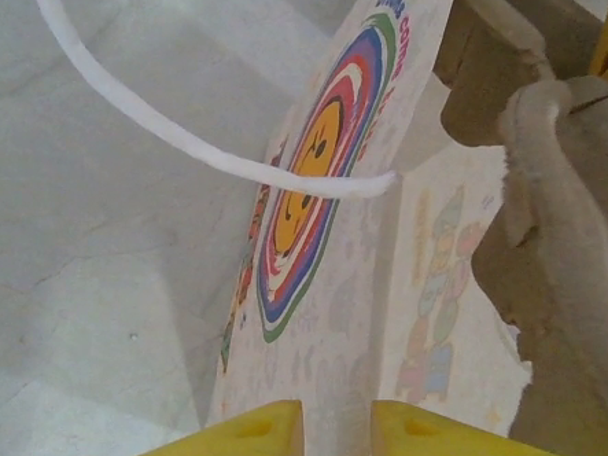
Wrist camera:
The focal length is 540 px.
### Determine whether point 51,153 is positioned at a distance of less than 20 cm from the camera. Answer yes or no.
No

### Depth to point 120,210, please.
Roughly 35.4 cm

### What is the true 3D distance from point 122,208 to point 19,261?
Roughly 6.7 cm

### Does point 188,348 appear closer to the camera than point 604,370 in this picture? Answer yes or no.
No

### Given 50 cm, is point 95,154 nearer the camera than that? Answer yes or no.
Yes

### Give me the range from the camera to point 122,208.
Roughly 35.5 cm

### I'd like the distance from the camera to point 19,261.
Roughly 33.0 cm

